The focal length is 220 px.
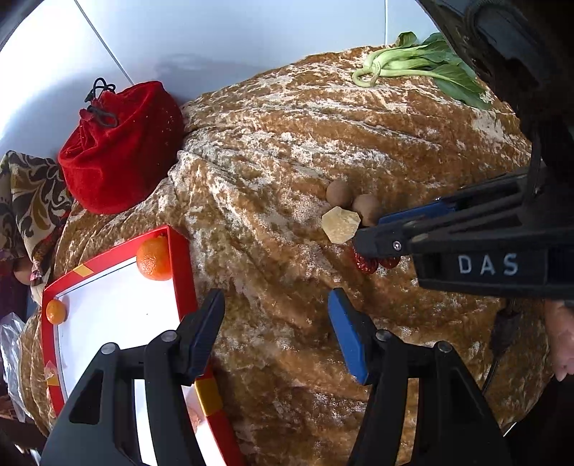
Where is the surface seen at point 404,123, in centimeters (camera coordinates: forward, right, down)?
(16.9, 12.5, -10.9)

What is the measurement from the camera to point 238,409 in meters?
0.117

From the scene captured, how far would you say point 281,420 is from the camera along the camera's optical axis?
0.359 ft

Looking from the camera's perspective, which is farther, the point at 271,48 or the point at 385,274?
the point at 271,48

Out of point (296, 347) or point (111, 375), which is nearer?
point (111, 375)

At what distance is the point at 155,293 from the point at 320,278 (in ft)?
0.435

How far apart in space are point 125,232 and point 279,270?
0.552 ft

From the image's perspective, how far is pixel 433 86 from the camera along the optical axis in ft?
0.615

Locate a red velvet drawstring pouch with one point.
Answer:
(122, 143)

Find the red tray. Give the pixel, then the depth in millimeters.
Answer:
[179, 258], 154 millimeters

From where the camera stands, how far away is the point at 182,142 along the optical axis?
0.222m

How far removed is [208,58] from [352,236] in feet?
0.952

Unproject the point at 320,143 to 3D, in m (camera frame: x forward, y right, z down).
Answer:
(0.186, 0.041, -0.083)

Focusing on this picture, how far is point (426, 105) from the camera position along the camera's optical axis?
171mm

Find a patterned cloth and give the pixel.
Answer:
(29, 201)

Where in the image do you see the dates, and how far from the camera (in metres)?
(364, 264), 0.141 metres

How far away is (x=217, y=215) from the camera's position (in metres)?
0.178

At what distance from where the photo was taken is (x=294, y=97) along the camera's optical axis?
8.41 inches

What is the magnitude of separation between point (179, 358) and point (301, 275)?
4.00 inches

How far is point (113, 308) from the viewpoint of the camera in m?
0.163
